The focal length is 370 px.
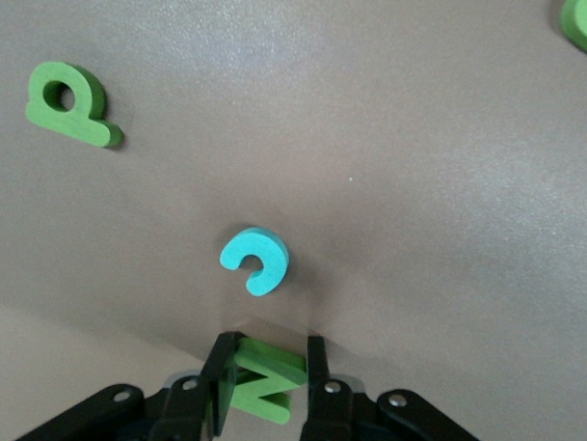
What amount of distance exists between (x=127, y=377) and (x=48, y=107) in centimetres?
11.7

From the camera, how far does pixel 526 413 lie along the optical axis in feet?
0.508

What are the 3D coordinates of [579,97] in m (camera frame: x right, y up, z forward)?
(0.096, 0.041, 0.125)

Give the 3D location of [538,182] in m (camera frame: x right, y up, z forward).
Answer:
(0.087, 0.013, 0.132)

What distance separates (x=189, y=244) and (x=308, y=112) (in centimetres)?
6.9

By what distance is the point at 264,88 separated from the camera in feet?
0.434

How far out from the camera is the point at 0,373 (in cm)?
17.1

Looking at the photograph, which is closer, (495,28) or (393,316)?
(495,28)

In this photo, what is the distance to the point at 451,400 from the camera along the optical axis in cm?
15.6

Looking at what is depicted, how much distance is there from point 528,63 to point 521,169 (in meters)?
0.035

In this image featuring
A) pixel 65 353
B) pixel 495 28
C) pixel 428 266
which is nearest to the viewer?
pixel 495 28

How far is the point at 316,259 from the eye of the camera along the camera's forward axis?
14.6 centimetres

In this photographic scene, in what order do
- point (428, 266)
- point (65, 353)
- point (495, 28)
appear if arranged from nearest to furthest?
point (495, 28), point (428, 266), point (65, 353)

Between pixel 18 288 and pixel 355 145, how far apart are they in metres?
0.153

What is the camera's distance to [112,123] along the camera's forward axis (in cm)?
13.9

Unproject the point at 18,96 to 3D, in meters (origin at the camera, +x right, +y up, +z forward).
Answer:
(-0.103, 0.047, 0.140)

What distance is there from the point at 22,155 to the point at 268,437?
0.158 metres

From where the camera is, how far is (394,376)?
0.155m

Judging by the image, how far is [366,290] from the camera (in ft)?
0.483

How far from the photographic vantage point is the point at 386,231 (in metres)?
0.141

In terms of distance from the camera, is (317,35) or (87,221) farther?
(87,221)

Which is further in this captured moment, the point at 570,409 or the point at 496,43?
the point at 570,409

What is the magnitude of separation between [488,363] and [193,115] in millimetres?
152
